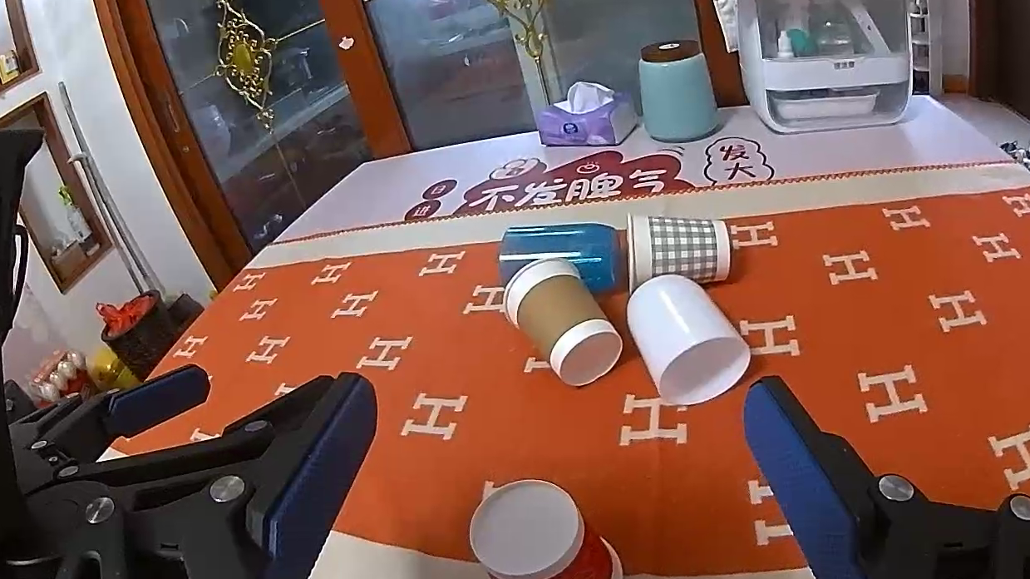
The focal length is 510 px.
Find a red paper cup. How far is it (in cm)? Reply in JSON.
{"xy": [559, 576], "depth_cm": 20.8}
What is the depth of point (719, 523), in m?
0.274
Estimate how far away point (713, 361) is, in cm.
34.6
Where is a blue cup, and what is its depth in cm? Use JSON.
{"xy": [590, 245], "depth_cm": 47.4}
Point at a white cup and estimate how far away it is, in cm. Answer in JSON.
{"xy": [692, 351], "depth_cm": 33.4}
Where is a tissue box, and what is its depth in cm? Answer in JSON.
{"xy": [609, 121], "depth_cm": 80.4}
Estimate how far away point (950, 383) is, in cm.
29.6
